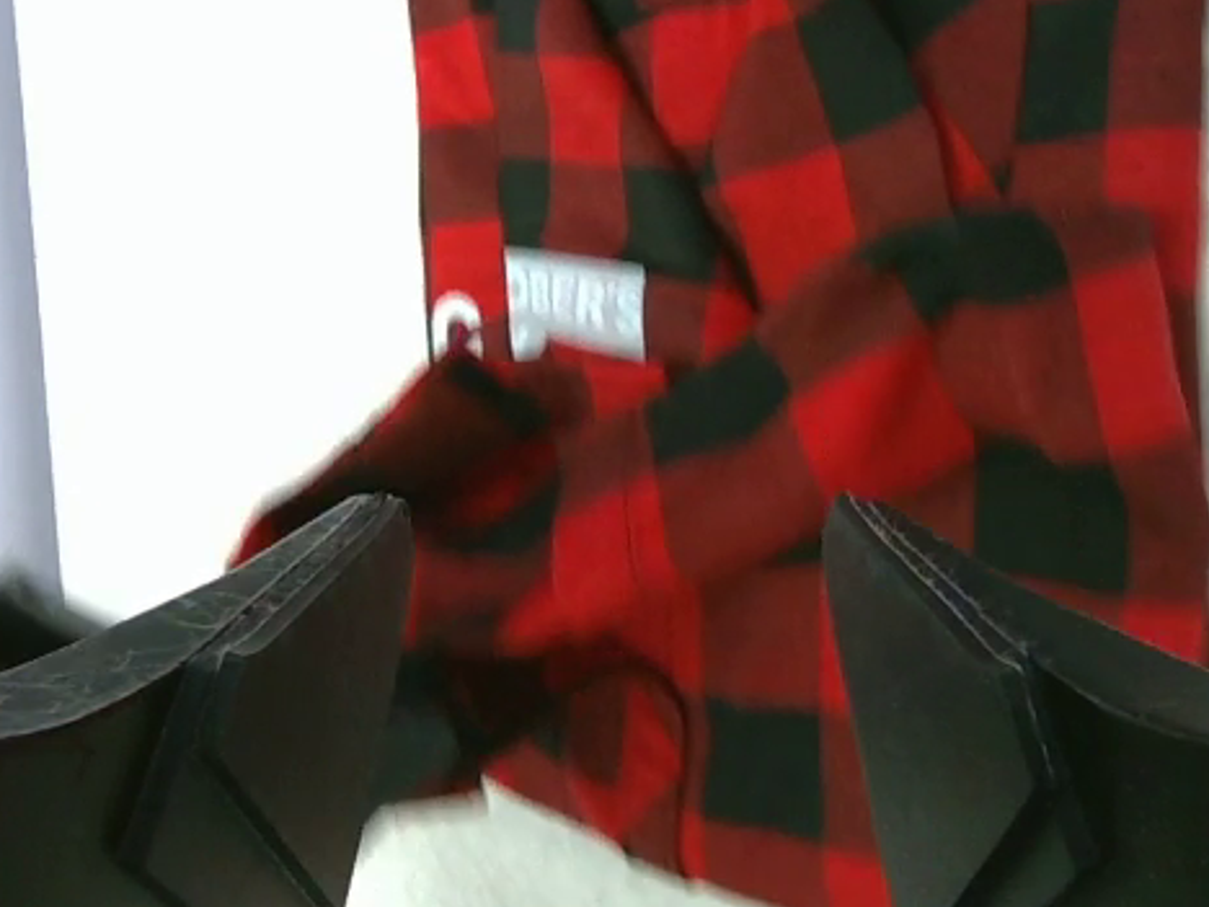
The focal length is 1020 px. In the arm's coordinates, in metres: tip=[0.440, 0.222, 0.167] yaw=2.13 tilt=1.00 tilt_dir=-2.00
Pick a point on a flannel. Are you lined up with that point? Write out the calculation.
Flannel: at (820, 45)
Going straight down, the gripper lands at: (952, 420)
Offset right in the picture ≈ -0.044 m
Offset up in the picture ≈ 0.098 m
Picture right, in the arm's axes = (cos(yaw), sin(yaw)) = (cos(2.13), sin(2.13)) = (-0.531, 0.848)
Picture up, in the arm's axes = (-sin(yaw), cos(yaw)) = (-0.848, -0.531)
Move = offset right × picture right + offset up × picture up = -0.044 × (-0.531, 0.848) + 0.098 × (-0.848, -0.531) = (-0.060, -0.089) m
New position = tip + move = (0.440, 0.222) + (-0.060, -0.089) = (0.380, 0.133) m
Distance to move = √((-0.060)² + (-0.089)²) = 0.107 m
Lined up (within 0.02 m)? 0.107 ≥ 0.02, so no
